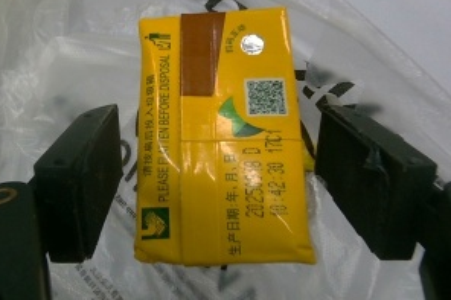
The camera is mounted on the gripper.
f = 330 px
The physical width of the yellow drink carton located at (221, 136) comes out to 4.0 cm.
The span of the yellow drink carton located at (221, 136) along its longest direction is 6.2 cm.
